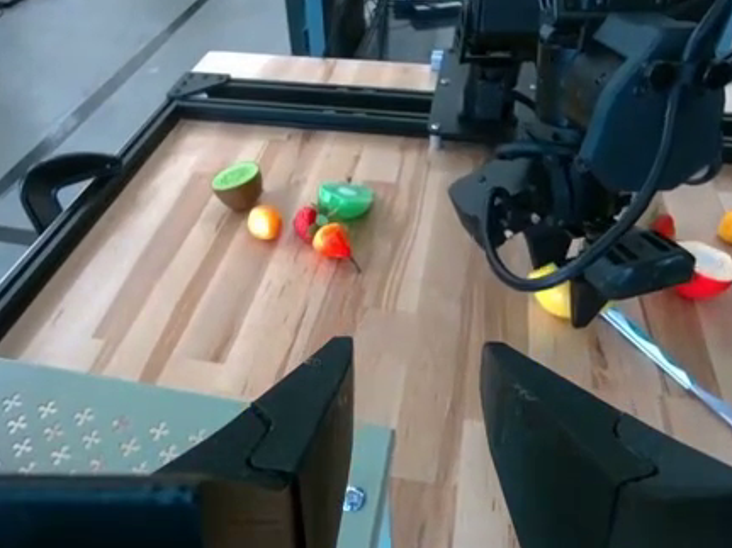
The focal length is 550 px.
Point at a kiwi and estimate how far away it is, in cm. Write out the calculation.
Position in the image: (236, 182)
Opposite edges: (219, 197), (260, 177)
Span in pixels = sqrt((260 - 219)**2 + (197 - 177)**2) = 46 px
Physical span ~ 4.3 cm
Distance from the camera = focal length * physical span / span in pixels = 550 * 4.3 / 46 = 51.4 cm
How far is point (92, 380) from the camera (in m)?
0.22
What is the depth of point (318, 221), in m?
0.49
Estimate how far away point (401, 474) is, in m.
0.35
